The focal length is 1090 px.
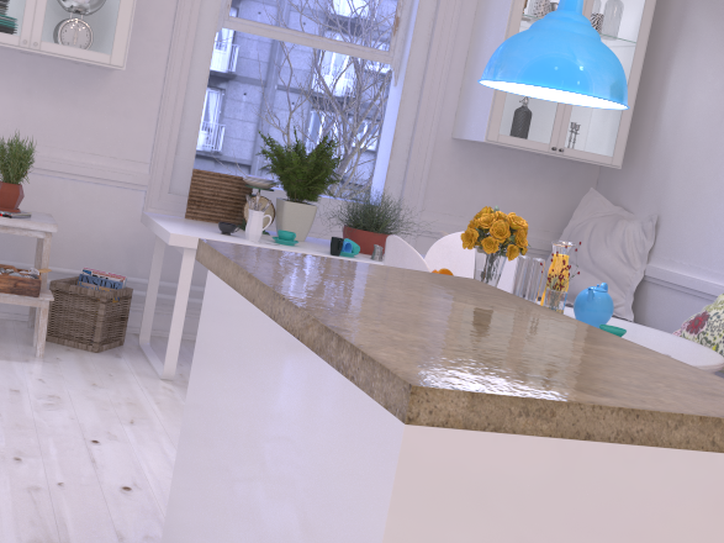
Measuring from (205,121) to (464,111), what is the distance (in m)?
3.51

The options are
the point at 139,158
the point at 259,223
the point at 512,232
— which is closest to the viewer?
the point at 512,232

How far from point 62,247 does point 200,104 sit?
964mm

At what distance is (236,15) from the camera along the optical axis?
5480 millimetres

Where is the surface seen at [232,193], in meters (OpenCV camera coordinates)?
(-0.61, -0.37, 5.15)

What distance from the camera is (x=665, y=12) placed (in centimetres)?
579

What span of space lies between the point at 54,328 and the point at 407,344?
3667 mm

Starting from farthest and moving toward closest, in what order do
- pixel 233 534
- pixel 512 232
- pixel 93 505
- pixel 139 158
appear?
pixel 139 158
pixel 512 232
pixel 93 505
pixel 233 534

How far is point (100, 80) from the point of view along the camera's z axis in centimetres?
517

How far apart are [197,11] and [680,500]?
4355 millimetres

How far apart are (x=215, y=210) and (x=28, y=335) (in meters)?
1.01

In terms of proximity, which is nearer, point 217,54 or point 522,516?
point 522,516

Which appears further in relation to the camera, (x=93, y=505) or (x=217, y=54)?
(x=217, y=54)

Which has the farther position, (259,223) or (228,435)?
(259,223)

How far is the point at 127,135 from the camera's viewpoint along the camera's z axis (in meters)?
5.25

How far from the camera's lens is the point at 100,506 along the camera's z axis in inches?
118

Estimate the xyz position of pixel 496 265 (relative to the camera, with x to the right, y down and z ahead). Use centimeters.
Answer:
(48, -2, 389)

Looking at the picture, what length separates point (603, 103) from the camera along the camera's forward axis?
13.7ft

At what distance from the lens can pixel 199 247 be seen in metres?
2.28

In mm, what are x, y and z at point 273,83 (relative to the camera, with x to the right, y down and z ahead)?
(-720, -1526, 8857)

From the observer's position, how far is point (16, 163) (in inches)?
180

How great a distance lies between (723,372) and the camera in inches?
169

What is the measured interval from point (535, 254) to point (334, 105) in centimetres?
201
